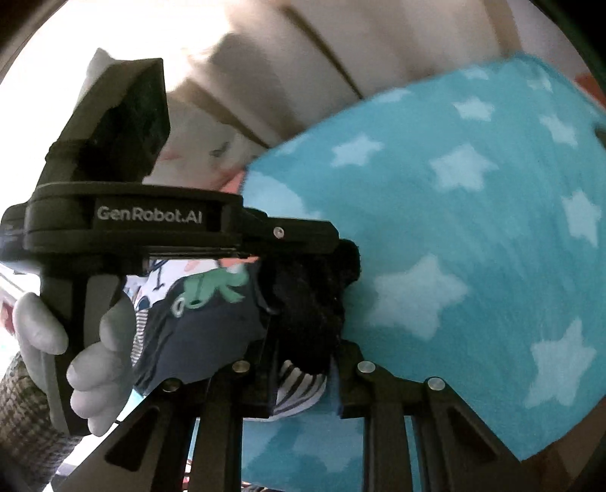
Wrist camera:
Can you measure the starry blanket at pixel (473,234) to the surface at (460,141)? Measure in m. 0.099
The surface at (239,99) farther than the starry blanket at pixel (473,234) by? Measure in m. 0.140
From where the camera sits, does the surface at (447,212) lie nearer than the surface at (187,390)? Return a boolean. False
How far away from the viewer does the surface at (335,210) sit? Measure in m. 0.197
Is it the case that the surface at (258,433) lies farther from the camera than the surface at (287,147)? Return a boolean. False
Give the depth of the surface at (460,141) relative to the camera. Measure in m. 0.152
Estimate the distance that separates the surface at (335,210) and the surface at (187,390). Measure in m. 0.173
